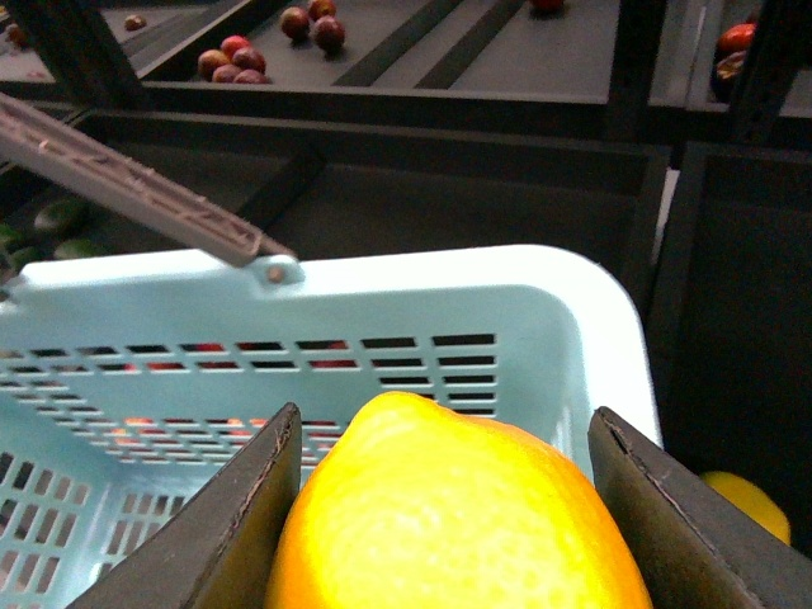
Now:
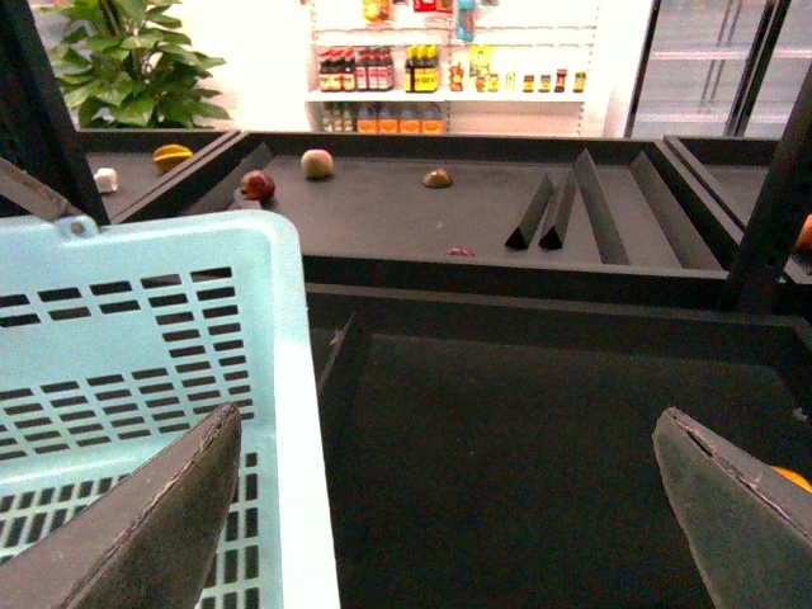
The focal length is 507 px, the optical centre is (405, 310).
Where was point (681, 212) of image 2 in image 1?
out of view
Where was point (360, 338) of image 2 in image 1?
hidden
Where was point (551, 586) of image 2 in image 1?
out of view
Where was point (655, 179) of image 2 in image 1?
out of view
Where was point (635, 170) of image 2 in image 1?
out of view
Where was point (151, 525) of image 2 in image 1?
on the gripper
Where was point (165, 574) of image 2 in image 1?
on the gripper
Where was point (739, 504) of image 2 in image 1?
on the gripper
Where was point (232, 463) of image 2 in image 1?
on the gripper
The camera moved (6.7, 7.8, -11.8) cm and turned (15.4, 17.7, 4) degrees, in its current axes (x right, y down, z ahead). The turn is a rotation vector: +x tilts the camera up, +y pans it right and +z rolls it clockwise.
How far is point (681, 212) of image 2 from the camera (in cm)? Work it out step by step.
In image 1: out of view, so can't triangulate
Estimated depth ≈ 106.4 cm
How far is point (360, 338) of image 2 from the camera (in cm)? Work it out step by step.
In image 1: hidden, so can't triangulate
Estimated depth ≈ 77.6 cm
